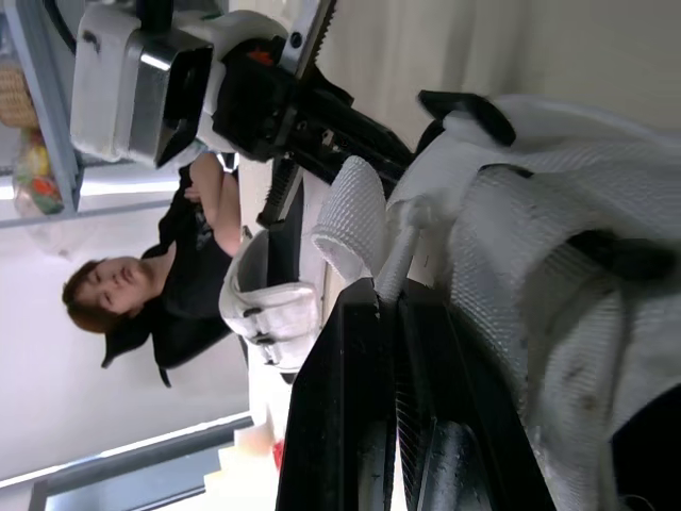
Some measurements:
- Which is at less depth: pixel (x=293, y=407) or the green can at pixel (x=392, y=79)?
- I don't see a green can.
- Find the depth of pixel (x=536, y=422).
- About 0.071 m
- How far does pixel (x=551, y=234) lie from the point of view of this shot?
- About 0.068 m
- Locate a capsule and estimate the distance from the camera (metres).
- I can't see the capsule here.
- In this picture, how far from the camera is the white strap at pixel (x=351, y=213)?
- About 0.097 m
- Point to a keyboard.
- I don't see a keyboard.
